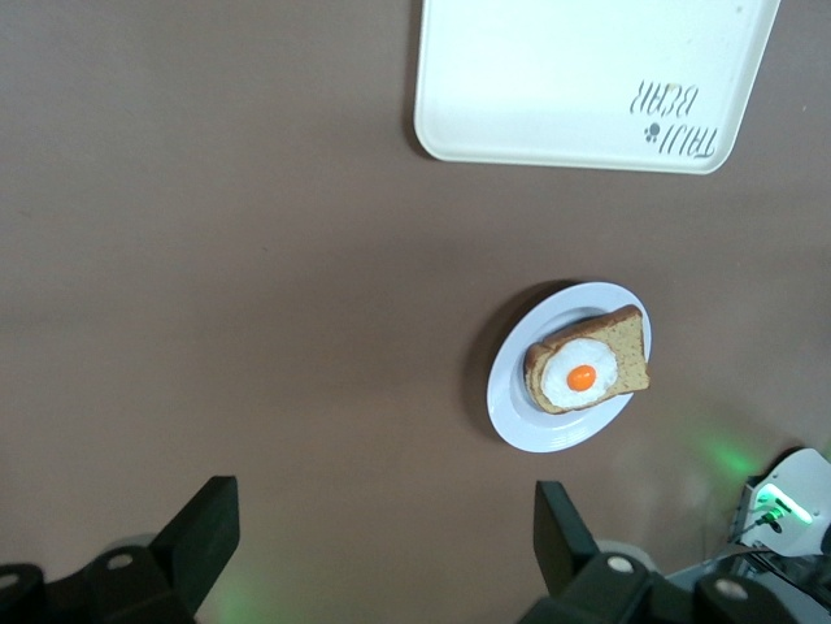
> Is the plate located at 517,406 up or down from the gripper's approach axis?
In the gripper's own frame, the vertical direction toward the plate located at 517,406 is down.
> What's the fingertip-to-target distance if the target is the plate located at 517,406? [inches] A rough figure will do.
Distance from the claw tips to the plate located at 517,406 is estimated at 17 inches.
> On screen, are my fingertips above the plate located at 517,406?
No.
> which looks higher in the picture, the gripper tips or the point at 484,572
The gripper tips are higher in the picture.
